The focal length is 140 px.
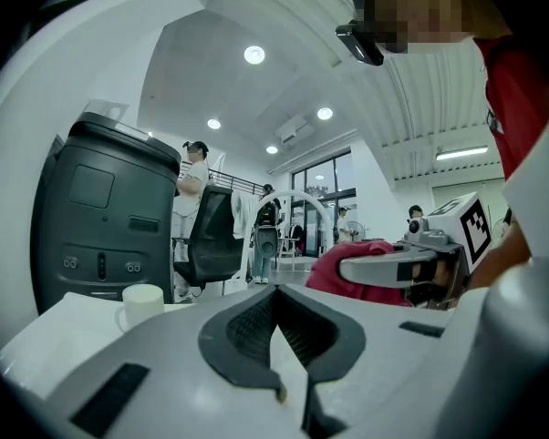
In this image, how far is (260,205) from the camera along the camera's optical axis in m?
0.344

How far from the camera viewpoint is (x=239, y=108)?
4.087 m

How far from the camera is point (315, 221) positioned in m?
5.614

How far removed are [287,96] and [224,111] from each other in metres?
2.368

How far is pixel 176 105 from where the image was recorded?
3.540 m

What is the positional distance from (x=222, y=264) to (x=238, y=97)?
5.277 meters

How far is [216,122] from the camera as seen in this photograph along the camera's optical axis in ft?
15.024

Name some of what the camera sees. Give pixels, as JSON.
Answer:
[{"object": "white mug", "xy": [144, 305]}, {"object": "dark grey bin", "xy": [107, 224]}]

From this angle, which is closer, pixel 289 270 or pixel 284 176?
pixel 289 270

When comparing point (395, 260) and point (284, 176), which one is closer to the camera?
point (395, 260)

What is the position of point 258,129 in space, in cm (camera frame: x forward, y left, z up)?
(510.5, 65.8, 373.8)

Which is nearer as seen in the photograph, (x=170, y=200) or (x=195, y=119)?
(x=170, y=200)

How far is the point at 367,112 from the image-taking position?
1.460 m

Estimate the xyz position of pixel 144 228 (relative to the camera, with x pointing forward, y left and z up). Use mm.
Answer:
(404, 488, -33)

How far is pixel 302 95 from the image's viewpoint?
3416 mm

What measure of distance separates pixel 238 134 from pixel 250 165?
172.9cm

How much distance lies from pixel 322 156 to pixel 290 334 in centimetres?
645.2

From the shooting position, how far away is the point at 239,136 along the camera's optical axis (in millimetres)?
5491
